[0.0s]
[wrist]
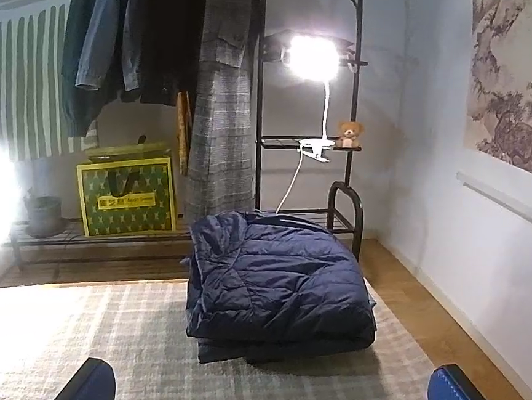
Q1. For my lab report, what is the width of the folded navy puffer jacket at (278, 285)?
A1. It's about 11.5 inches across.

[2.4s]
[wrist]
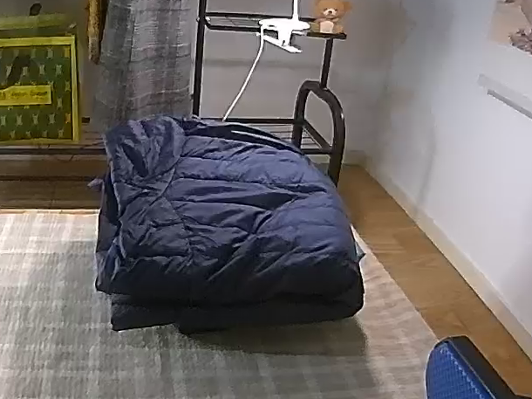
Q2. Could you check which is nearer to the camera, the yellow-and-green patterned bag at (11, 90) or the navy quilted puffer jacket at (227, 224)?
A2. the navy quilted puffer jacket

